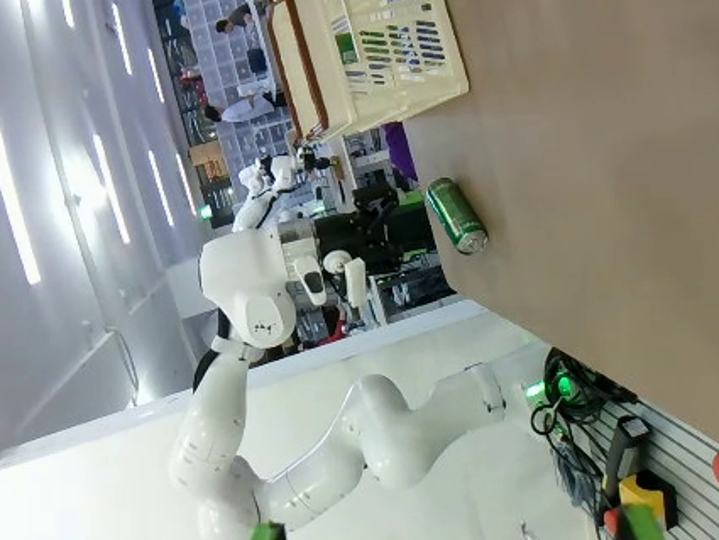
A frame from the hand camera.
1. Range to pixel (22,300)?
2751 millimetres
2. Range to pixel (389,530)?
2087 millimetres
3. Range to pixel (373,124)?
809 millimetres
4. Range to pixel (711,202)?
393 millimetres
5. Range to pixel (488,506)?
2123 millimetres
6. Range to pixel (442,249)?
1198 millimetres
